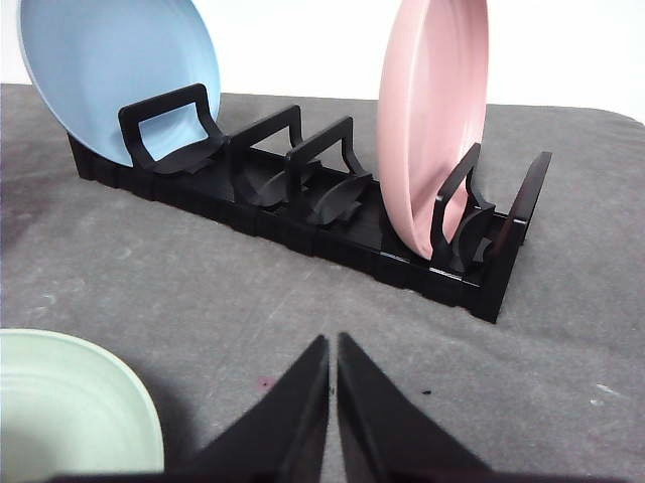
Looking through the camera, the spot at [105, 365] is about 0.230 m away.
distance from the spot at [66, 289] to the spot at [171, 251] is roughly 0.074 m
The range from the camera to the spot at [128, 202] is 0.408 m.
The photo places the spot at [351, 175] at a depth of 0.422 m.
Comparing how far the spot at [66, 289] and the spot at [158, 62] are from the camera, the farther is the spot at [158, 62].
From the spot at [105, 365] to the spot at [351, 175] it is 0.263 m.
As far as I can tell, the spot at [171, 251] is 0.350 m from the camera.
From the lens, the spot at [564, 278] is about 0.344 m away.
